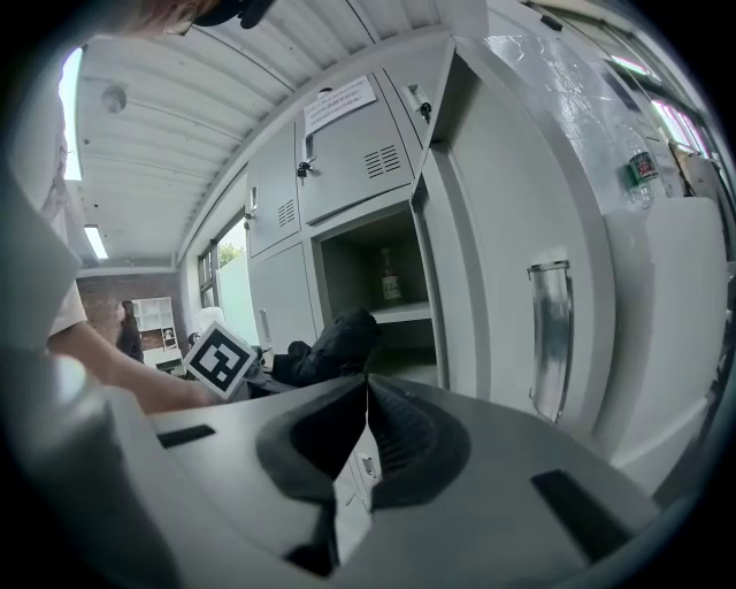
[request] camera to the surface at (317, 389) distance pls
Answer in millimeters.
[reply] 82 millimeters
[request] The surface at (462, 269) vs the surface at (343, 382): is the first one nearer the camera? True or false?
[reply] false
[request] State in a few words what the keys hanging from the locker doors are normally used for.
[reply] Locking and unlocking the doors
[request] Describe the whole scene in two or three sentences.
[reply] A fisheye view from a gripper shows a bank of grey metal lockers, with one compartment standing open and a bottle inside it. Someone's arm is on the left, near a black-and-white square marker and a dark, bundled item. Behind them are a brick wall, white shelving and a person with long hair, under a ridged white ceiling.
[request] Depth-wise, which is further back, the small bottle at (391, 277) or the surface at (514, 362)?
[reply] the small bottle at (391, 277)
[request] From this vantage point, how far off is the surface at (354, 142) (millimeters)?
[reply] 316 millimeters
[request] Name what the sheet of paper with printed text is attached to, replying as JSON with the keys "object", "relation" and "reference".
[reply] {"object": "sheet of paper with printed text", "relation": "on", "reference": "grey locker door"}
